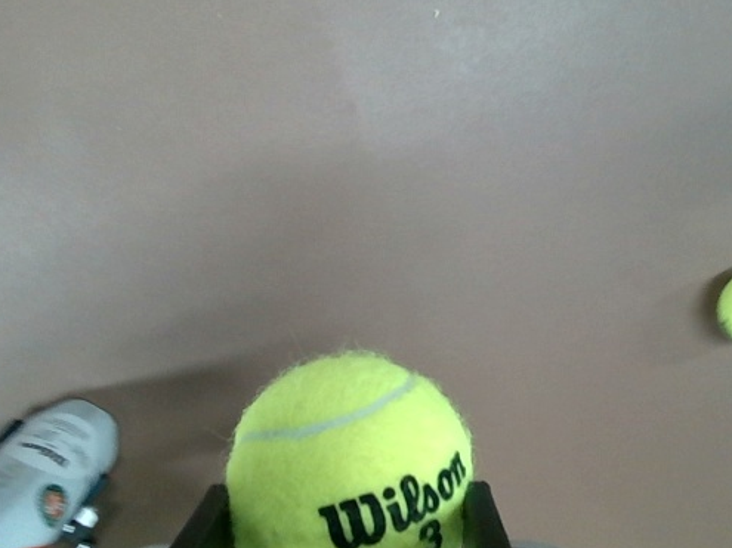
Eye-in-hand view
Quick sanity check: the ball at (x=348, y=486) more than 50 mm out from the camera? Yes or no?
Yes.
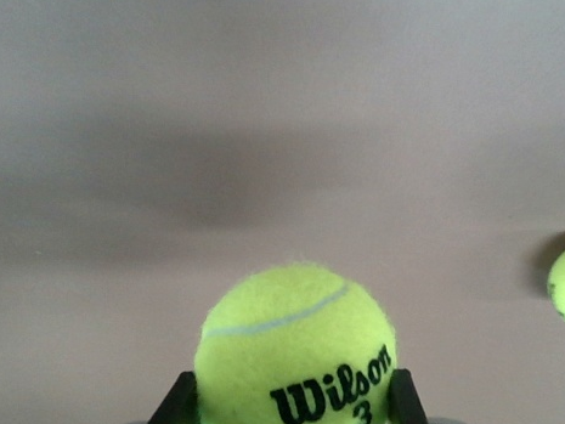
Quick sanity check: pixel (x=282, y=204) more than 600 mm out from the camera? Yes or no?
No.
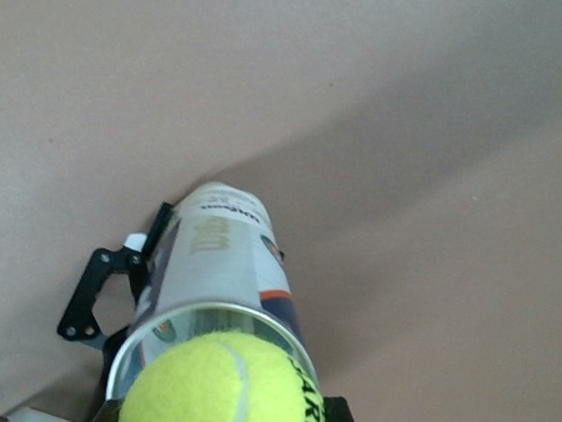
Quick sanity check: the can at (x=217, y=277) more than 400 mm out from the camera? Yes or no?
No.
